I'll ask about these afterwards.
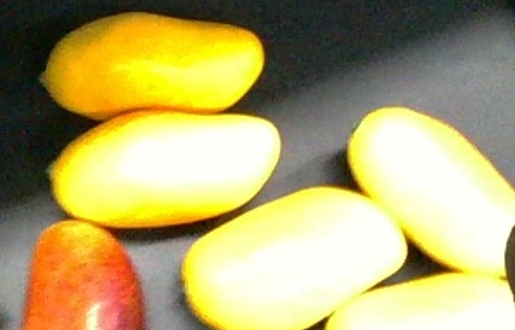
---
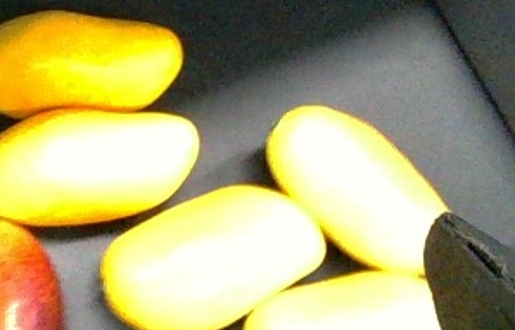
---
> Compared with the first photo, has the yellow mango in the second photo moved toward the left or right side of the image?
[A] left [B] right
[A] left
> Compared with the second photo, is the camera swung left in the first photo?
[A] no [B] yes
[B] yes
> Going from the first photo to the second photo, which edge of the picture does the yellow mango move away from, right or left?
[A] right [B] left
[A] right
